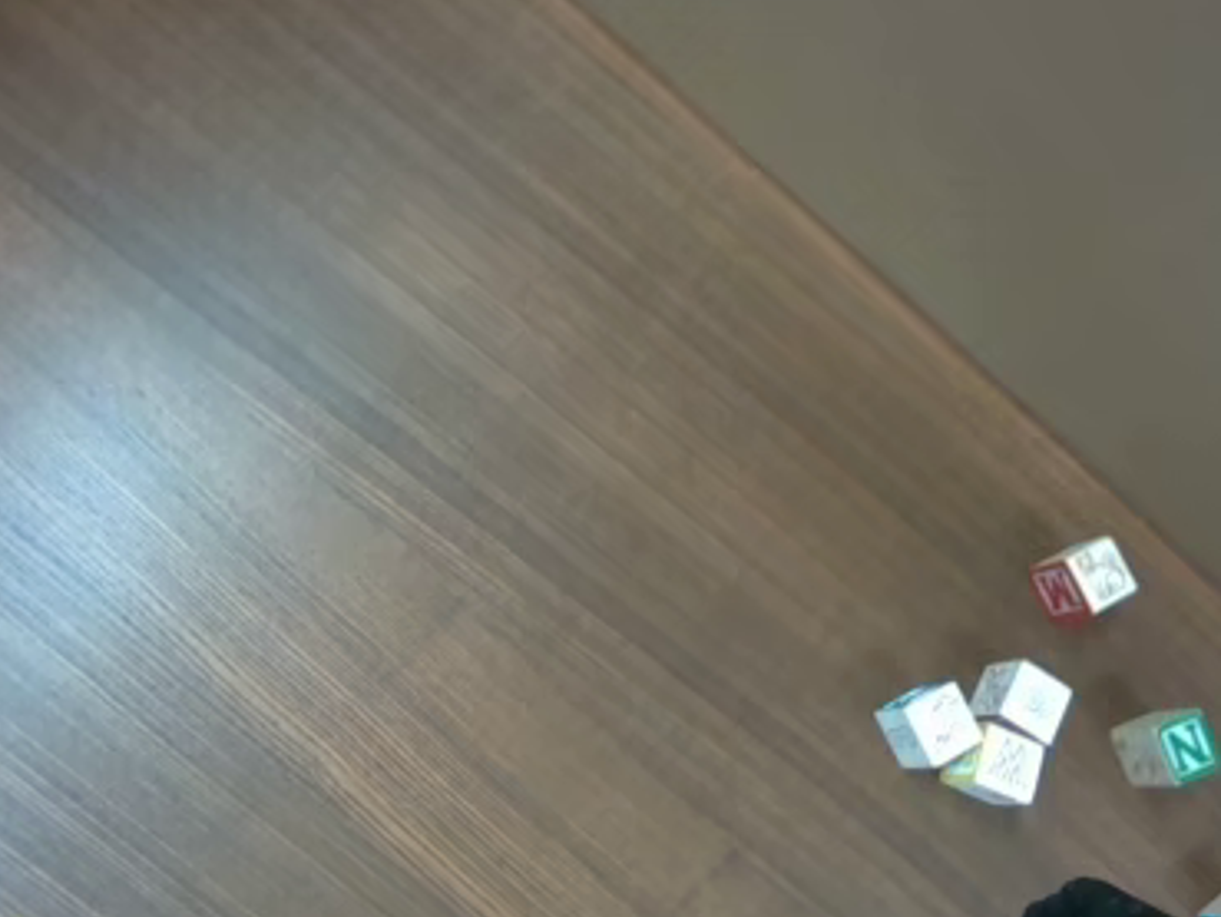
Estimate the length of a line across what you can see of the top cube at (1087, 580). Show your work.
Actual size ≈ 4.2 cm
Edge pixels: (1044, 602), (1124, 562)
Size in the image = √((1124 − 1044)² + (602 − 562)²) = 89 px
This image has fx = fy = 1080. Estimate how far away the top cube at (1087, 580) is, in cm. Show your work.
Distance from the camera = focal length × actual size ÷ size in the image = 1080 × 4.2 ÷ 89 = 51.0 cm
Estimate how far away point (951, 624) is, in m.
0.539
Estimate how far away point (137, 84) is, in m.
0.513
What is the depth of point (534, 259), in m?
0.536
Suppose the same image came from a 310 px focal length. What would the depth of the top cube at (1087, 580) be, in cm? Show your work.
Distance from the camera = focal length × actual size ÷ size in the image = 310 × 4.2 ÷ 89 = 14.6 cm
